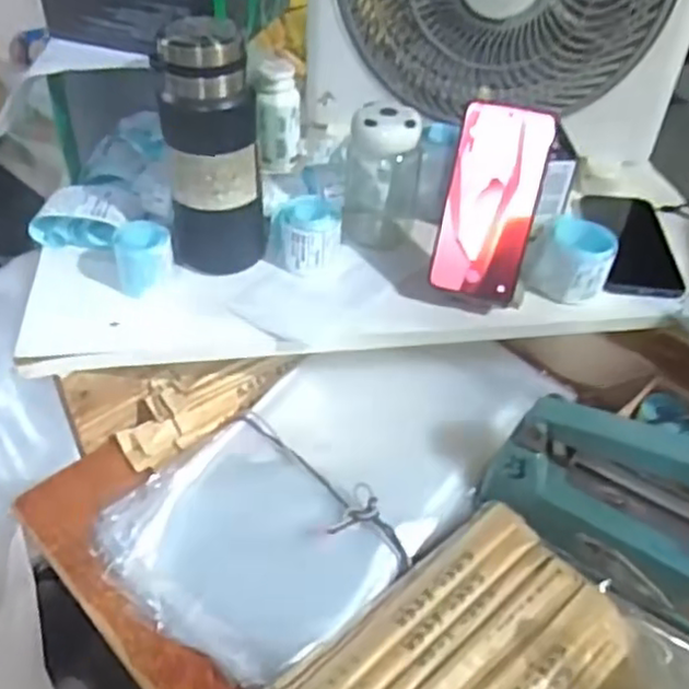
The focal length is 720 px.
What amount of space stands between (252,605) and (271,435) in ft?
0.478

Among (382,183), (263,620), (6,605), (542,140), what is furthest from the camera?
(382,183)

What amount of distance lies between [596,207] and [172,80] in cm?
51.6

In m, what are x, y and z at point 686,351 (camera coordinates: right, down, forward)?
(0.318, 0.007, 0.667)

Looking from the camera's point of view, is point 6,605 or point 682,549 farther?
point 682,549

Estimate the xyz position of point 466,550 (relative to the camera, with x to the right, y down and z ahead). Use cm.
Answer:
(9.5, 16.1, 55.9)

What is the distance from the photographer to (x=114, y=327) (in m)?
0.617

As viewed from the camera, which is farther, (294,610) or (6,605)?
(294,610)

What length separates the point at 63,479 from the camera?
25.59 inches

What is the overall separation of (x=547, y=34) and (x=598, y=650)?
1.835ft

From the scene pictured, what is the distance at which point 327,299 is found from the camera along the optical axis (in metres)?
0.654

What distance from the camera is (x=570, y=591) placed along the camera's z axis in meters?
0.540

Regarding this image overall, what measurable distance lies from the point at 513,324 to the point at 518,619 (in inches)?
10.24

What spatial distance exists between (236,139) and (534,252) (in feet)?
0.954

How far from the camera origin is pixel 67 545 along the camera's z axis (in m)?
0.598

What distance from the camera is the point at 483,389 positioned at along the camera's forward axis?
0.707 metres

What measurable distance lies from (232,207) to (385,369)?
217 mm

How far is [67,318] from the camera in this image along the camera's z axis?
61.1cm

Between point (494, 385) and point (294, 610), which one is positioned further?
point (494, 385)

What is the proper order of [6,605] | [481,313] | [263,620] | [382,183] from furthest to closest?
[382,183]
[481,313]
[263,620]
[6,605]

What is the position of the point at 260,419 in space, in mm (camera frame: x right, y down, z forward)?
(-75, 67, 640)

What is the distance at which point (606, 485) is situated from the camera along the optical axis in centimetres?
56.8

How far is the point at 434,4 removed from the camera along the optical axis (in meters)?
0.709
